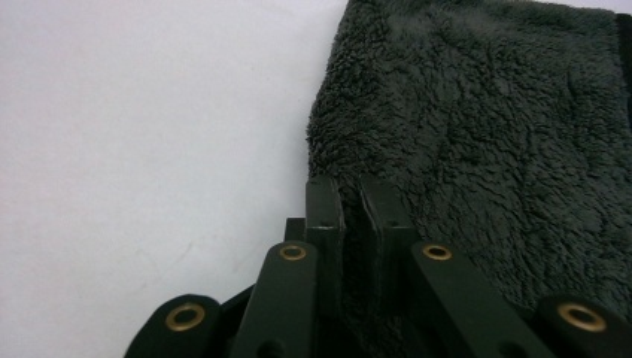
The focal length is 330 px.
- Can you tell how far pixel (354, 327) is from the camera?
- Around 8.4 centimetres.
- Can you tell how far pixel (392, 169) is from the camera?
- Around 10.4 centimetres.
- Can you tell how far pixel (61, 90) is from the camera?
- Around 14.1 centimetres.
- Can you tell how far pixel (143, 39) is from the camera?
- Around 16.1 centimetres.
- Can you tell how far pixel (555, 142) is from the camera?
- Around 12.6 centimetres.
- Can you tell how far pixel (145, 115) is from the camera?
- Around 14.0 centimetres.
